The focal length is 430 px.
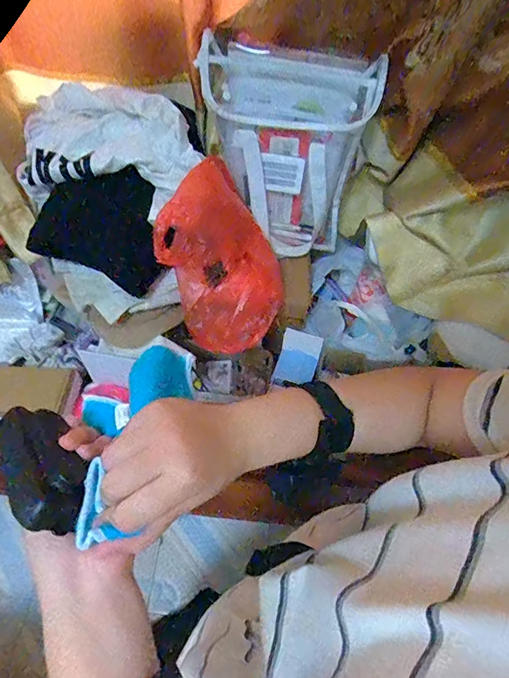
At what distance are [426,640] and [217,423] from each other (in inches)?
6.95

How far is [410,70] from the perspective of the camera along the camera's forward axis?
0.547 m

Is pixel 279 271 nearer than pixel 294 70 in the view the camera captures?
No

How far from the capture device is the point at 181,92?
72.9 cm

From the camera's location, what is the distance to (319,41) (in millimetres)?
638

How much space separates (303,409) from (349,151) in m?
0.527

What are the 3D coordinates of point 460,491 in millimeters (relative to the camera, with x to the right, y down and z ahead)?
(126, 93, 264)

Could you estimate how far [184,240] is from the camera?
24.95 inches

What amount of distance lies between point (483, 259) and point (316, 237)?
0.287 m

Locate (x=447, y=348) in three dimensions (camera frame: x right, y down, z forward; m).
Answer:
(0.334, 0.017, 0.743)

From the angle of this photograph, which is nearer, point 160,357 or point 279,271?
point 160,357

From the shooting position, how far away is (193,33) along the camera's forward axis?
58.9 centimetres

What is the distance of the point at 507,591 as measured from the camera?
0.187m

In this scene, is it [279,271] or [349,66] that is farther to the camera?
[279,271]

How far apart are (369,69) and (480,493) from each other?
23.77 inches

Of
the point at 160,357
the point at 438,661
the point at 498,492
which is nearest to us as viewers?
the point at 438,661

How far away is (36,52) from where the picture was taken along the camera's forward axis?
0.731 metres

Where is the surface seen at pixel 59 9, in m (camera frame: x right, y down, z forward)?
(-0.308, -0.522, 0.675)

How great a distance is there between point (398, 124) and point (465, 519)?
586 mm

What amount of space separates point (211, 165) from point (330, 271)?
0.336m

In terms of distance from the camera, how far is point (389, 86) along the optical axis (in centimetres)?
59.9

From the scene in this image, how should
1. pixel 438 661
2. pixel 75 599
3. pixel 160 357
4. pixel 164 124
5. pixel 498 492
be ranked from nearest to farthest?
pixel 438 661
pixel 498 492
pixel 75 599
pixel 160 357
pixel 164 124

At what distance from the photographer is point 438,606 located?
20.7 centimetres
